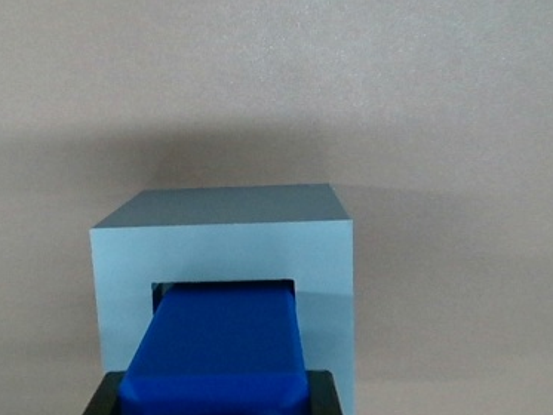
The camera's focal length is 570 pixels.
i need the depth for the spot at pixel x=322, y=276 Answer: 0.198 m
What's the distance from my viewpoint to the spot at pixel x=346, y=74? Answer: 0.261 m
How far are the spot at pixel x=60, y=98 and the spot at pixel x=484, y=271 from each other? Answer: 0.218 m
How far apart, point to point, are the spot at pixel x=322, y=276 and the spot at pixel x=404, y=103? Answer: 0.107 m
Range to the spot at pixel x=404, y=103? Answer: 0.264 m
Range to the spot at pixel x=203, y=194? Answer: 0.252 m
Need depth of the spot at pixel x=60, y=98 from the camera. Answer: 0.262 m
